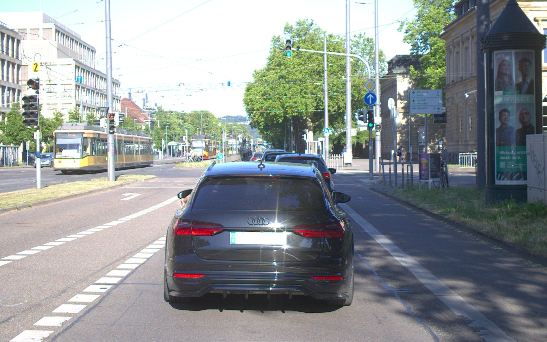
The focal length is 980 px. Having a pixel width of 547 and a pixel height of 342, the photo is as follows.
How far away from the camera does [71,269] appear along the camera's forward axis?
12513 millimetres

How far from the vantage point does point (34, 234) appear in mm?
17377

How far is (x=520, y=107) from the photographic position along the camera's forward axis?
80.9 feet

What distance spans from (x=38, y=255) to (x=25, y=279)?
253 centimetres

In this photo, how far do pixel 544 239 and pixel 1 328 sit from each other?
9.81 meters

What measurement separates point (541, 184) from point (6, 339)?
54.7 feet

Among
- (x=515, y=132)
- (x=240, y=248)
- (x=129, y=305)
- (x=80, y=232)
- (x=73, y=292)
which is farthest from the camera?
(x=515, y=132)

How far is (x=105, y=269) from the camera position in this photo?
1267 cm

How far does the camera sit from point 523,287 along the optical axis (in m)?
11.4

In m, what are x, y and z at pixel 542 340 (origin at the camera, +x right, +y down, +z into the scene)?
(2.27, 1.44, 8.21)

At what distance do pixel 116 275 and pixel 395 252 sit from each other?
199 inches

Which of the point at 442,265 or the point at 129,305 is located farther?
the point at 442,265

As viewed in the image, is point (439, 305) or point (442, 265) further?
point (442, 265)

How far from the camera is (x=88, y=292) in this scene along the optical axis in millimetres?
10706

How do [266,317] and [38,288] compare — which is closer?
[266,317]

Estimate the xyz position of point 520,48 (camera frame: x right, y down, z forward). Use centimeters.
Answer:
(626, -297, 2459)

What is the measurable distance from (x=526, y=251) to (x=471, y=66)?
5662cm

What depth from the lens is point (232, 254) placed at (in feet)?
28.9

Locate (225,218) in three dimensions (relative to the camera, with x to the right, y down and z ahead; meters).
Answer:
(-0.42, 0.46, 8.79)

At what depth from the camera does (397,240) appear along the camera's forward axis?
17.3m

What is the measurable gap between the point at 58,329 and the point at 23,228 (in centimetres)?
1065

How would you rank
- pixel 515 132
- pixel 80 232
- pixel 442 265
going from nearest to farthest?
pixel 442 265 < pixel 80 232 < pixel 515 132

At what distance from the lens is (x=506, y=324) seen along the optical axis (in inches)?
356
